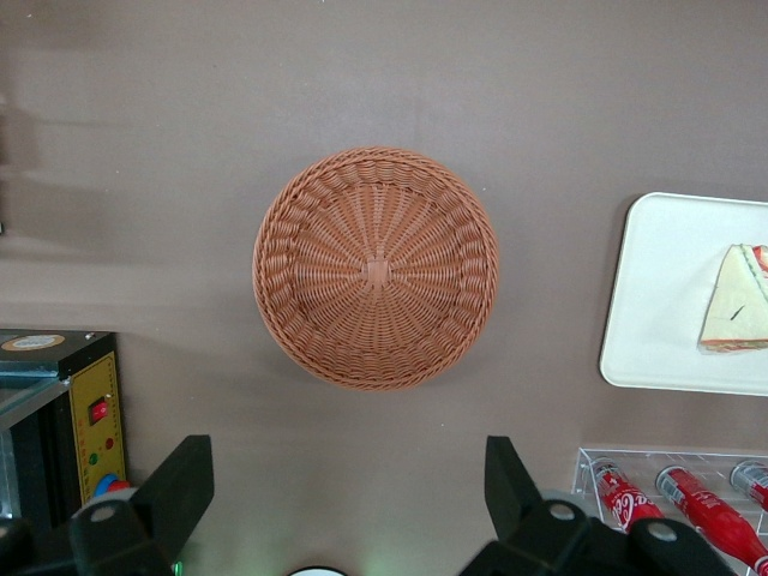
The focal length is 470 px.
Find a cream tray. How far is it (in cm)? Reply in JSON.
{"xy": [666, 288], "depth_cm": 62.3}
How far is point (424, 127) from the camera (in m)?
0.574
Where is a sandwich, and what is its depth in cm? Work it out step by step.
Location: (736, 300)
Edge pixels: (733, 246), (733, 351)
Apparent span = 351 - 246 = 105 px
Real span ≈ 13.8 cm
Distance from the camera = focal length × real span / apparent span = 470 × 13.8 / 105 = 61.8 cm
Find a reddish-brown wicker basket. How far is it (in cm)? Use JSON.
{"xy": [375, 267], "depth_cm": 59.6}
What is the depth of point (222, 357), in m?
0.626
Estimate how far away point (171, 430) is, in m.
0.645
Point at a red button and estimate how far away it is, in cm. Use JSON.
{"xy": [95, 413], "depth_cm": 56.8}
